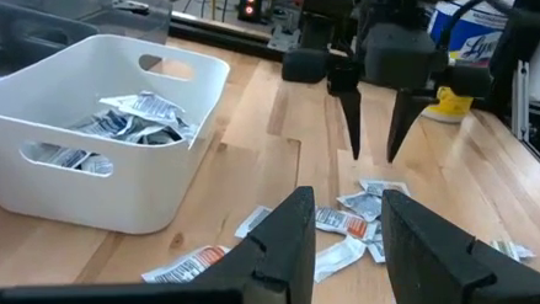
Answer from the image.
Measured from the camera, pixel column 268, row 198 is 35.5 centimetres away.
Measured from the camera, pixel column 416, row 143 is 50.6 centimetres away.
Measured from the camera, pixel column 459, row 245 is 7.0 centimetres away.
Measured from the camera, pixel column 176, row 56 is 40.8 centimetres away.
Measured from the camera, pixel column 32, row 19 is 43.2 centimetres away.
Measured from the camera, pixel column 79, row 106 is 37.4 centimetres away.
